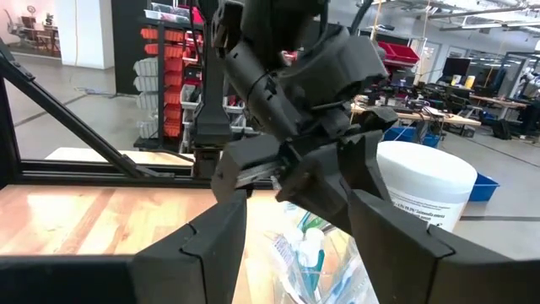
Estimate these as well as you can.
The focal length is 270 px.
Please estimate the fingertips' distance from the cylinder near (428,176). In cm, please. 20.9 cm.
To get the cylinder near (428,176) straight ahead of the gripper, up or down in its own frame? Down.
